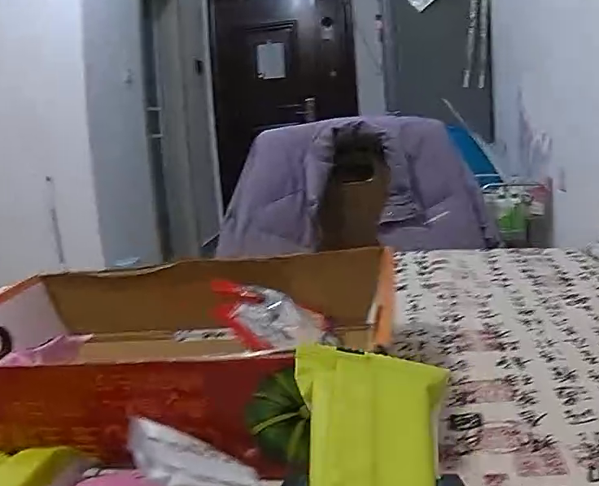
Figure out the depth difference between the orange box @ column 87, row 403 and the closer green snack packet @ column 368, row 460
Close to 17 cm.

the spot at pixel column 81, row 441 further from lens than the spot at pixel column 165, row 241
No

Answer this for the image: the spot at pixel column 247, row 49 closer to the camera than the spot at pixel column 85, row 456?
No

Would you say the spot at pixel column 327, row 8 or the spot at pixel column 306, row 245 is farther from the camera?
I think the spot at pixel column 327, row 8.

